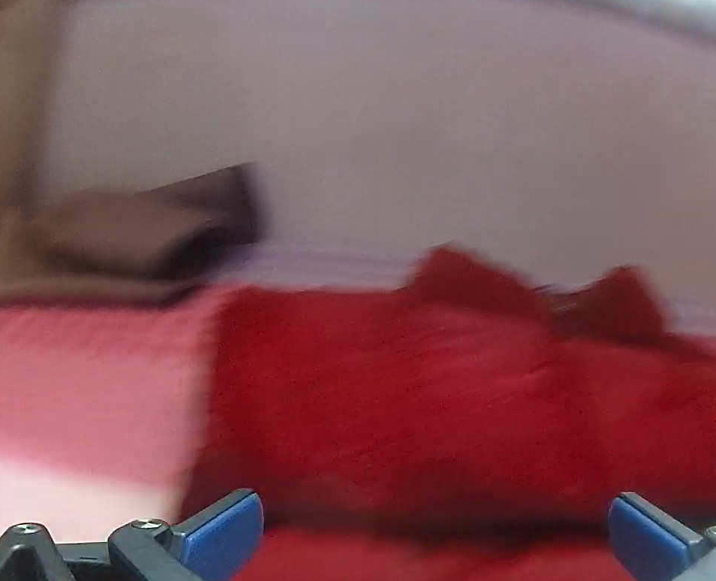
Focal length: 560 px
What depth does the camera see the large dark red garment seen at <446, 404> at? A rough figure will do. 26 cm
How much distance lies between the brown cloth seen at <161, 232> and the point at <12, 439>, point to point? A rough figure will do. 29 cm
More than 100 cm between the camera and the point at <271, 250>? Return a boolean. False
hey which is further back, the point at <120, 241> or the point at <12, 439> The point at <120, 241>
